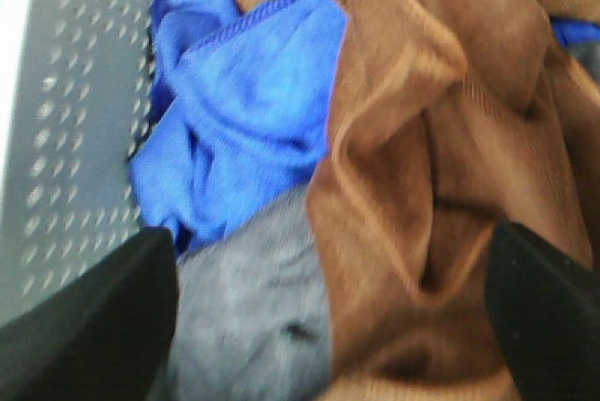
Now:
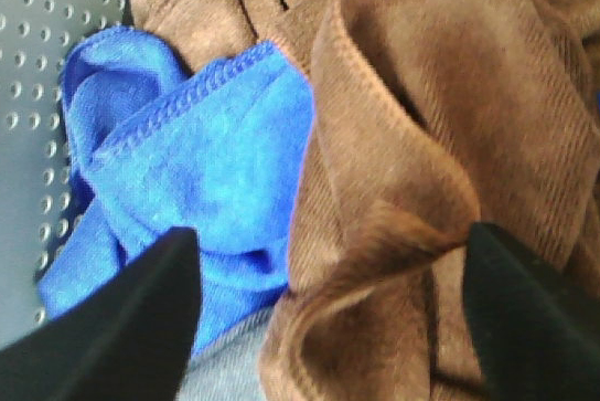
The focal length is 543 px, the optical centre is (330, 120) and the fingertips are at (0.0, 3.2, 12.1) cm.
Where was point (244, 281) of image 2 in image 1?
[289, 158]
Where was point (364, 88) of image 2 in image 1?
out of view
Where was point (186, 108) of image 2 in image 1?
[248, 28]
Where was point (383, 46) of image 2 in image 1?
out of view
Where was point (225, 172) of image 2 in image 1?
[275, 78]
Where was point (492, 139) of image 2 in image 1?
[475, 29]
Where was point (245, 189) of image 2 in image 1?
[291, 88]
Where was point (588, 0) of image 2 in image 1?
out of view
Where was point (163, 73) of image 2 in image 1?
[224, 13]
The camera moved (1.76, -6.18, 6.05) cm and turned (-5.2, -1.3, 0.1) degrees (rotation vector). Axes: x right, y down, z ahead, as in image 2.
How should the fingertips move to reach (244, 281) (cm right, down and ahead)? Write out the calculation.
In image 1: (289, 158)
Lens distortion: small
Corrected for the turn = (289, 158) rotated by (5.2, 1.3, -0.1) degrees = (301, 109)
Parallax in y = 109 - 281 = -172 px
Pixels from centre = 109 - 120 = -11 px
Depth = (focal length × move down - pixels from centre × move ahead) / parallax = (543 × (-6.18) - (-11) × 6.05) / (-172) = (-3355.74 - (-66.55)) / (-172) = -3289.19 / (-172) = 19.1 cm
Right of the camera = (x - centre x) × depth / focal length = (244 - 330) × 19.1 / 543 = -3.0 cm
Down from the camera = (y - centre y) × depth / focal length = (281 - 120) × 19.1 / 543 = 5.7 cm
Offset = (right, down, depth) - fingertips = (-3.0, 5.7, 19.1) - (0.0, 3.2, 12.1) = (-3.0, 2.5, 7.0) cm
Would the fingertips close on that exact spot? no
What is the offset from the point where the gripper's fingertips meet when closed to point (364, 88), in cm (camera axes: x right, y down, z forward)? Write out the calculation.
In image 1: out of view, so can't triangulate
Estimated depth ≈ 14.0 cm
Right of the camera = (x - centre x) × depth / focal length = (364 - 330) × 14.0 / 543 = 0.9 cm
Down from the camera = (y - centre y) × depth / focal length = (88 - 120) × 14.0 / 543 = -0.8 cm
Offset = (right, down, depth) - fingertips = (0.9, -0.8, 14.0) - (0.0, 3.2, 12.1) = (0.9, -4.0, 1.9) cm
Would the fingertips close on that exact spot? no
